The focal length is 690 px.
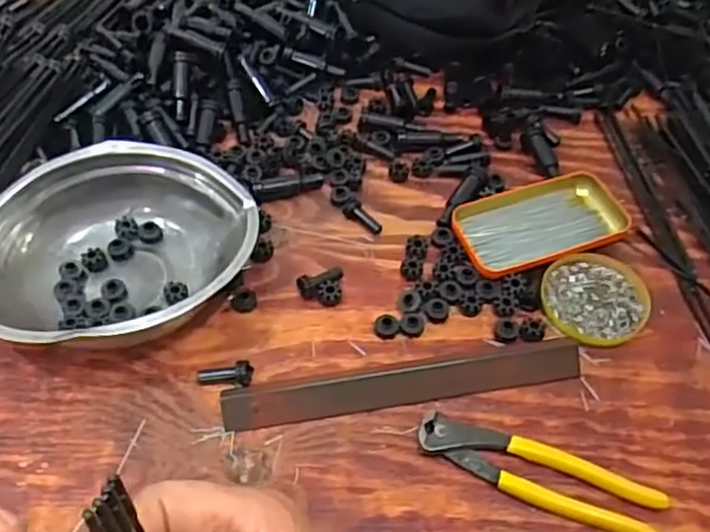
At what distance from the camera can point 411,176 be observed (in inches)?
25.51

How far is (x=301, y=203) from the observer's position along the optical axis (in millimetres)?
627

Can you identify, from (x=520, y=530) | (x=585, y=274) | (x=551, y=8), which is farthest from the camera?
(x=551, y=8)

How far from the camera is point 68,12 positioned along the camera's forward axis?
776mm

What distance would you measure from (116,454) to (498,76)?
1.705ft

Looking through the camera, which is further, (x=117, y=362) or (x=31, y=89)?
(x=31, y=89)

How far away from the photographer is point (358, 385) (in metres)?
0.502

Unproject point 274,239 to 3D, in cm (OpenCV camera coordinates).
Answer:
(-7.0, -2.3, 59.9)

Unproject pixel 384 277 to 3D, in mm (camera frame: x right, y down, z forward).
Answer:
(25, 10, 576)

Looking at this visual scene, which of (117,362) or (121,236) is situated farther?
(121,236)

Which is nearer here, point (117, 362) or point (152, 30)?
point (117, 362)

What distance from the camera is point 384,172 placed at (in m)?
0.654

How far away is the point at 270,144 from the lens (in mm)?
663

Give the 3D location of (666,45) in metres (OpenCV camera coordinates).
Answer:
(0.330, -0.234, 0.728)

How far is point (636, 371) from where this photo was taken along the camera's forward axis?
528mm

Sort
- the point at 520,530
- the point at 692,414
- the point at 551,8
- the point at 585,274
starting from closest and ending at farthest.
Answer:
the point at 520,530 → the point at 692,414 → the point at 585,274 → the point at 551,8

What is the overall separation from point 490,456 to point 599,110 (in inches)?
16.05

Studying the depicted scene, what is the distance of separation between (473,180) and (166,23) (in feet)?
1.178

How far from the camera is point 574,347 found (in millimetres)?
521

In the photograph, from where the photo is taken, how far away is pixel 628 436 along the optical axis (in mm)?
493

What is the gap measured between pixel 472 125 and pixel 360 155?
0.415ft

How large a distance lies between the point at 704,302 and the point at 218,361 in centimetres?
39.6

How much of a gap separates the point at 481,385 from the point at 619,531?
0.429 feet
